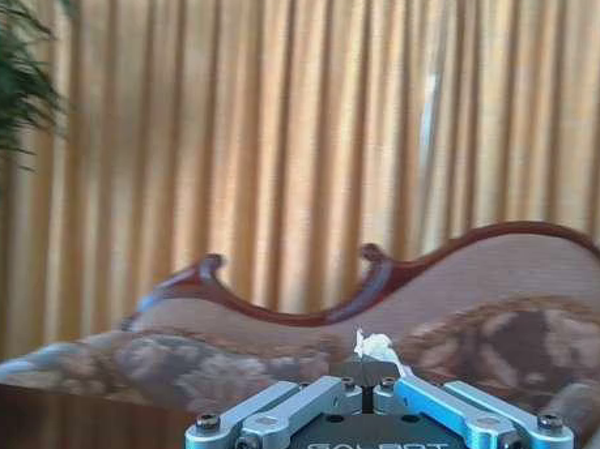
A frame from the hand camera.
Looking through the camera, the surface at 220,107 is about 243 centimeters away.
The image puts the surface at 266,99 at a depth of 237 centimeters.
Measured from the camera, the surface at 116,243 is 254 centimeters away.
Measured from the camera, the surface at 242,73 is 240 centimeters away.
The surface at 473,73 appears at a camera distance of 216 centimeters.
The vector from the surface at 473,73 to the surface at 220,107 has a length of 114 centimeters.
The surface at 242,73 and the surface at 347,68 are 48 centimeters apart.
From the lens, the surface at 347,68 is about 228 centimeters away.
